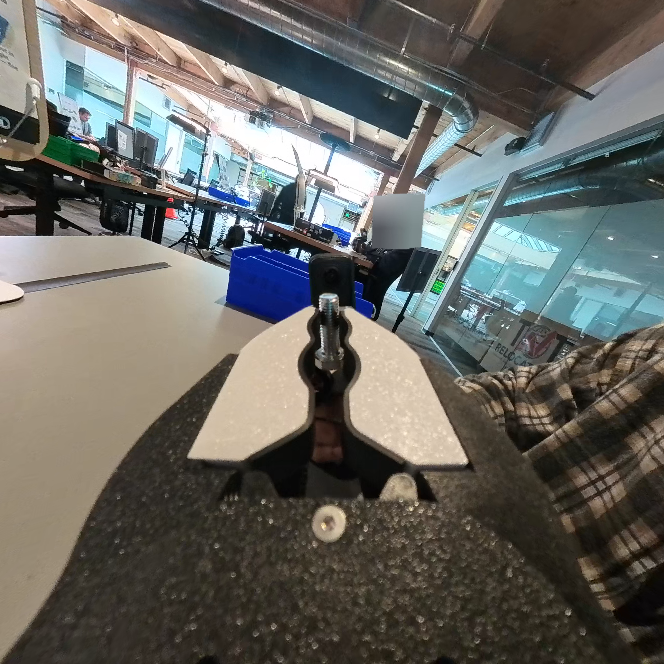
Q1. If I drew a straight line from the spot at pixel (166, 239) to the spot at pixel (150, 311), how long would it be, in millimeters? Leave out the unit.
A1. 4122

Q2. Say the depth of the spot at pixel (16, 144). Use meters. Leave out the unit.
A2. 0.30

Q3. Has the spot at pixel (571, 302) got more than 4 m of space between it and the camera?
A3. No.

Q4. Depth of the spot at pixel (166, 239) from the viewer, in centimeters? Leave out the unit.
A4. 380

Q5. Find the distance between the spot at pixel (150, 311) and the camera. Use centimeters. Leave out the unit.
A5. 40

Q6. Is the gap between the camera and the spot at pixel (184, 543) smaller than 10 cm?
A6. Yes.

